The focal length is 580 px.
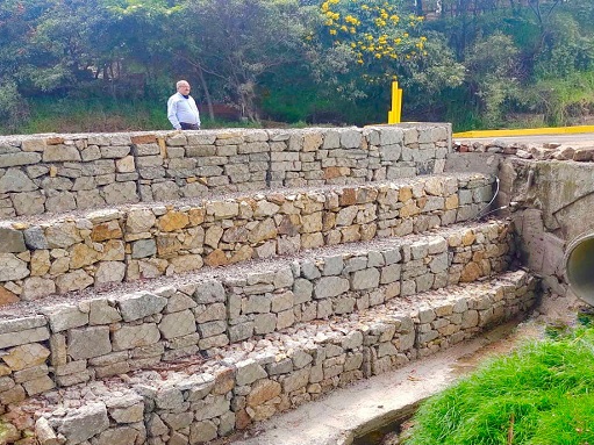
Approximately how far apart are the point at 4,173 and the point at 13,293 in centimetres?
136

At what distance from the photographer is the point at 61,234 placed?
6352 millimetres

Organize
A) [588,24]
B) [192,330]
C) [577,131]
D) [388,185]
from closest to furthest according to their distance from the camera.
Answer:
[192,330] → [388,185] → [577,131] → [588,24]

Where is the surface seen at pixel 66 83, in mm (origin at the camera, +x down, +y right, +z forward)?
(-3698, -6091, 15777)

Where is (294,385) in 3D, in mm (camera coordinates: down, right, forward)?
(1969, -26, 7082)

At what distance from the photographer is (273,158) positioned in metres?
8.34

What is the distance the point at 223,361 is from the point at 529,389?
3.29 metres

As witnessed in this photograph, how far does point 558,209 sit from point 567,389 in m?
4.42

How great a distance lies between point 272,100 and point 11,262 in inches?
481

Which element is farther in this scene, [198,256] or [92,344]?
[198,256]

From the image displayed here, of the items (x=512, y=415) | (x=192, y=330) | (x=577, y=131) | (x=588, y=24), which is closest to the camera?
(x=512, y=415)

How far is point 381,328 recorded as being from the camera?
7.72m

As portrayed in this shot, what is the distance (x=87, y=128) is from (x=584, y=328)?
12.7 meters

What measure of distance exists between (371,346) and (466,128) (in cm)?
1124

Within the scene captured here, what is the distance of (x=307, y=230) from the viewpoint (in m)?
8.17

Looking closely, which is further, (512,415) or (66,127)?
(66,127)

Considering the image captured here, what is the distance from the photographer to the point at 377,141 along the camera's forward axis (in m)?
9.29

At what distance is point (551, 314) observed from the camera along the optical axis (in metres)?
9.15

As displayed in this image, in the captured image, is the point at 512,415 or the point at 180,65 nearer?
the point at 512,415

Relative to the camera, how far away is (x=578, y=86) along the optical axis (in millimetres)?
17230

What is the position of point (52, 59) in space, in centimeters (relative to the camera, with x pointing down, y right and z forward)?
(-426, -639, 1561)

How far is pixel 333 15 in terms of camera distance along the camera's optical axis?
1582 cm

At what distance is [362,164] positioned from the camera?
921 cm
